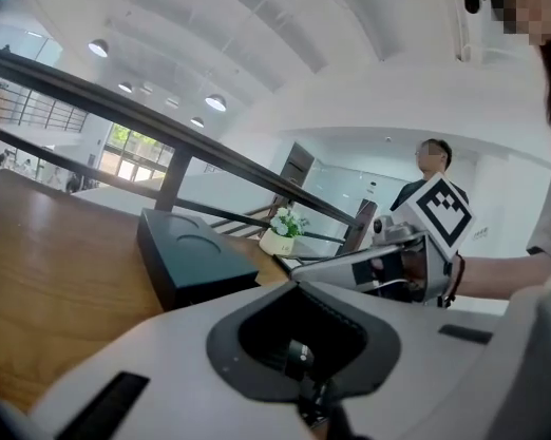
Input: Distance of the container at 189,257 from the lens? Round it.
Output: About 9 in from the camera.
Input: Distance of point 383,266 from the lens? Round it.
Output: About 5 in from the camera.
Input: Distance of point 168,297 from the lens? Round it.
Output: About 7 in from the camera.
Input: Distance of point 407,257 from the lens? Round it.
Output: About 5 in from the camera.
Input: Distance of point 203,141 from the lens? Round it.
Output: About 18 in from the camera.
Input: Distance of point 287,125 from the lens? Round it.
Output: About 110 in from the camera.
